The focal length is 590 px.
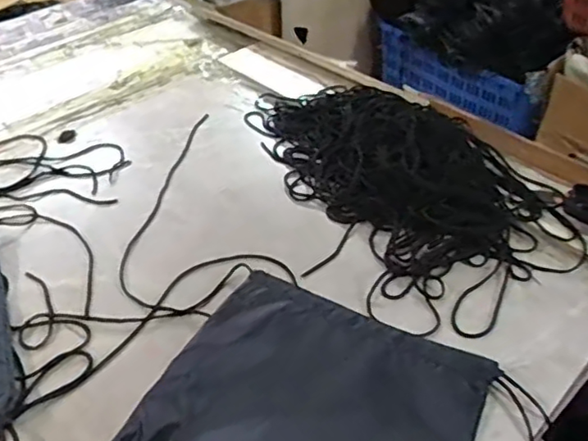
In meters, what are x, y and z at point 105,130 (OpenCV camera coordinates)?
(-0.278, -0.133, 0.896)

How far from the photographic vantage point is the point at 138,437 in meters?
0.499

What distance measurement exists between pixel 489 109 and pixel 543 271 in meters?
1.205

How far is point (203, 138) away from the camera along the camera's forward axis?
0.879m

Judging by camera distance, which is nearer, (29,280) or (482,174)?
(29,280)

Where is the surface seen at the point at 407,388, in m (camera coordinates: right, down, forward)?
(0.108, 0.159, 0.557)

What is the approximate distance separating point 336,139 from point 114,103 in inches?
14.44

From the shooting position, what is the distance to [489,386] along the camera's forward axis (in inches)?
21.60

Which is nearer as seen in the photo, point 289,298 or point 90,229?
point 289,298

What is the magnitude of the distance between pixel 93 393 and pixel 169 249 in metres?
0.193

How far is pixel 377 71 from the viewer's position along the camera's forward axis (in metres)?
2.069

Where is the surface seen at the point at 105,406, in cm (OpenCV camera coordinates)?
(-17.5, 17.3, 56.2)

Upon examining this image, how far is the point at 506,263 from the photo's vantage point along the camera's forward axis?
673 millimetres

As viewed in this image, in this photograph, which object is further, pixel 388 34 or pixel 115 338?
pixel 388 34

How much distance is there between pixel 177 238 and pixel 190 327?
0.470ft

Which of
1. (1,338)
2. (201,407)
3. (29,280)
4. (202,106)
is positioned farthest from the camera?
(202,106)

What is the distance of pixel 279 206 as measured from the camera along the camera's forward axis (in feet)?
2.519

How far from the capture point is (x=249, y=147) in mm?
865

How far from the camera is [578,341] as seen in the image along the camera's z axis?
586mm

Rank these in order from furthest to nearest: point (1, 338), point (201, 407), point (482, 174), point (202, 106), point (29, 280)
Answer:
point (202, 106), point (482, 174), point (29, 280), point (1, 338), point (201, 407)

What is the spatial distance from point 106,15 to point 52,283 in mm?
696

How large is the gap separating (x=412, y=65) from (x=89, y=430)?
64.24 inches

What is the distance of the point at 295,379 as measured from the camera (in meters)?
0.560
